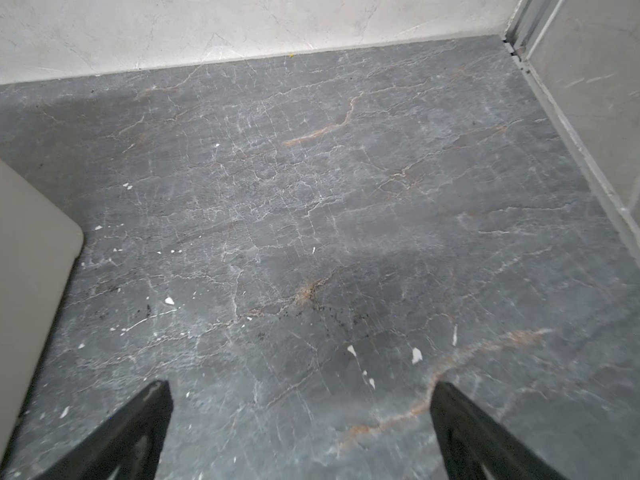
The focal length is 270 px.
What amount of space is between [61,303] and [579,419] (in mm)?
407

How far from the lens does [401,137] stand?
0.302m

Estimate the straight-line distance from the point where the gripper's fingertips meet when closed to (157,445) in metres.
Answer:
0.050

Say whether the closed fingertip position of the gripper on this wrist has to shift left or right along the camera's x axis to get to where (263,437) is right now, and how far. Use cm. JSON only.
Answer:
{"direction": "left", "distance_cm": 3.4}

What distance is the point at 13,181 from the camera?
0.199 metres

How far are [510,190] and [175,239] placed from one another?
324 millimetres

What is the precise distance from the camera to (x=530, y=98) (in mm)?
320

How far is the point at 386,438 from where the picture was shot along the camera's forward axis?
18.0cm

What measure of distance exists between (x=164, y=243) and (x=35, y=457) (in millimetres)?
168

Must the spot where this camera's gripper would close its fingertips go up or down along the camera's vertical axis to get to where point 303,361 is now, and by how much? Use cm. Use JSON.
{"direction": "down", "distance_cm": 3.5}

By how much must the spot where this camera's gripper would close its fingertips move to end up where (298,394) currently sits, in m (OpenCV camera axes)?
(-0.011, 0.053, 0.097)

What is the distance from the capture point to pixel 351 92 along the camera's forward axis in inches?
13.39

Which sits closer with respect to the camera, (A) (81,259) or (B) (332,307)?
(B) (332,307)

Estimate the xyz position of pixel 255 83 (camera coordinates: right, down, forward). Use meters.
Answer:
(-0.089, -0.198, 0.360)

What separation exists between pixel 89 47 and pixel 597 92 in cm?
68.5

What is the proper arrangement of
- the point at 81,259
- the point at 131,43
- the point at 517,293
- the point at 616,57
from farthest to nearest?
1. the point at 131,43
2. the point at 616,57
3. the point at 81,259
4. the point at 517,293

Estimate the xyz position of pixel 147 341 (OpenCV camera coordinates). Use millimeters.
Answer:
(-142, 77, 213)

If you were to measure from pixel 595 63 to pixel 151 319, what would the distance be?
53.9cm

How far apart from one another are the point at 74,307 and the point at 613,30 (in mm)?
605

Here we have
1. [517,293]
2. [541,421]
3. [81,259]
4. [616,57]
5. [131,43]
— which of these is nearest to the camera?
[541,421]

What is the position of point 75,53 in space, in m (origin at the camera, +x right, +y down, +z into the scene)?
(-0.381, -0.270, 0.395)

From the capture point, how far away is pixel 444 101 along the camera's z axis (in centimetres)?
32.5

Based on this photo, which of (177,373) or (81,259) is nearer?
(177,373)

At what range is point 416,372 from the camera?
19.7 cm

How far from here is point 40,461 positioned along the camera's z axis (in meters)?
0.178

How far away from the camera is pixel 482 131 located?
301mm

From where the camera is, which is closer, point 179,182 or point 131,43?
point 179,182
